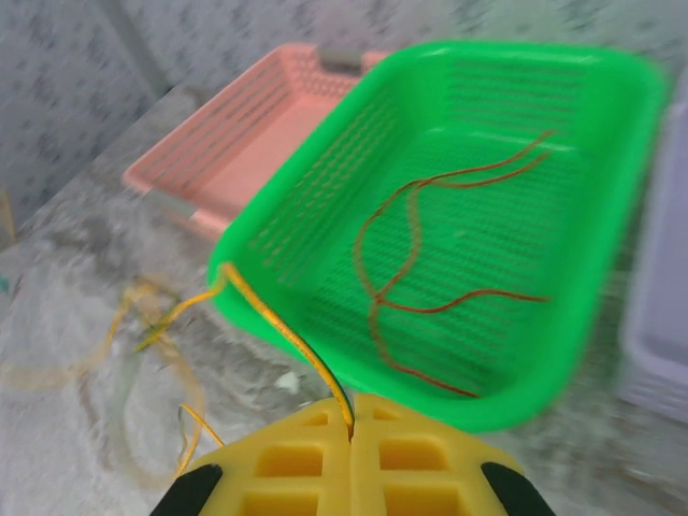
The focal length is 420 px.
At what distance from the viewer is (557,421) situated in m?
0.29

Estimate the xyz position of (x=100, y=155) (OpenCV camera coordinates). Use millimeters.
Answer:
(-404, -170, 686)

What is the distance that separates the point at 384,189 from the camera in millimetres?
461

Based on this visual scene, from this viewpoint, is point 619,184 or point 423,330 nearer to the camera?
point 619,184

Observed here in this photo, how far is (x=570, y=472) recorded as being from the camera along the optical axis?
0.27 meters

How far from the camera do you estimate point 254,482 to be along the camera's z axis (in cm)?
6.0

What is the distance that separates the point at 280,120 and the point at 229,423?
1.399ft

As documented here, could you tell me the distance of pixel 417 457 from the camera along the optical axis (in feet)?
0.24

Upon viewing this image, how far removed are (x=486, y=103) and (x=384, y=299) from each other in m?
0.25

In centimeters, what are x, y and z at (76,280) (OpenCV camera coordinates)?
(-32.8, 2.6, 50.7)

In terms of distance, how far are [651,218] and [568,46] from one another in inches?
8.20

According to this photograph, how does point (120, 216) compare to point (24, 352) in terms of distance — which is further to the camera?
point (120, 216)

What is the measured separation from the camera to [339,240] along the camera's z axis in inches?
16.81

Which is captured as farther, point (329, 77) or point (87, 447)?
point (329, 77)

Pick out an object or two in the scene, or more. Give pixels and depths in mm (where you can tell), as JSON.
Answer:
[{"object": "green basket", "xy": [581, 269], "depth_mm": 252}, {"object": "pink basket", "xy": [248, 129], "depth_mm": 582}, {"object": "yellow cable", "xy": [286, 333]}]

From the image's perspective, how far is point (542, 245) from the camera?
0.37 m

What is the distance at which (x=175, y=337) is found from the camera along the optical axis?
16.41 inches

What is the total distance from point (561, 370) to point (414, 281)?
176 millimetres
